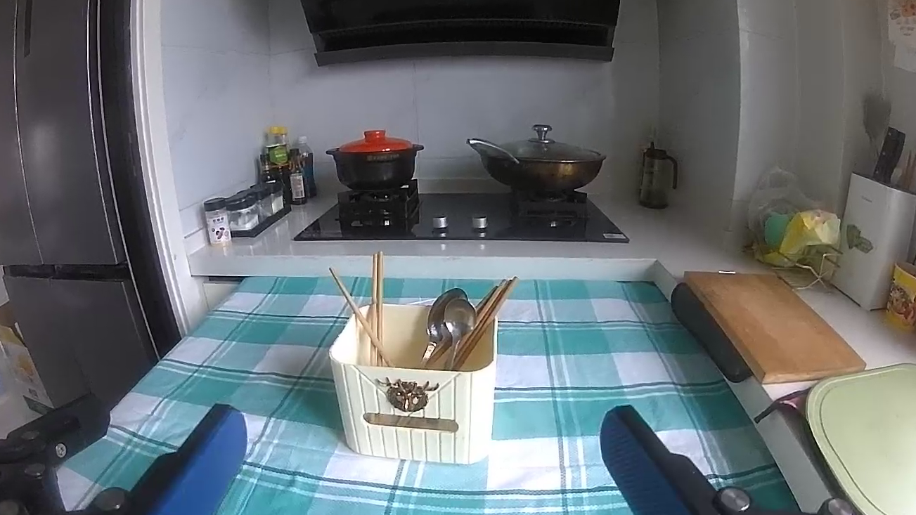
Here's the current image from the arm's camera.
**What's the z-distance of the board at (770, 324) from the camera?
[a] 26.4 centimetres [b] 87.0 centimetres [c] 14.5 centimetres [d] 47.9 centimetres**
[d]

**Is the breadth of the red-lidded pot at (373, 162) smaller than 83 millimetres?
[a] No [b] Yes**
[a]

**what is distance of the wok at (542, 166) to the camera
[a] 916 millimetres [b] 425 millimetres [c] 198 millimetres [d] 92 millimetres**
[a]

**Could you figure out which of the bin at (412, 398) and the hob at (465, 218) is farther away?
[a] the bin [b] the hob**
[b]

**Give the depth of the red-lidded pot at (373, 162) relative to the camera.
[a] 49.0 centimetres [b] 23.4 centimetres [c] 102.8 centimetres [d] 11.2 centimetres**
[c]

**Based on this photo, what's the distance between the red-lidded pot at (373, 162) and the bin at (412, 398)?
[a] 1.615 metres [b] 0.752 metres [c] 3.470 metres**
[b]

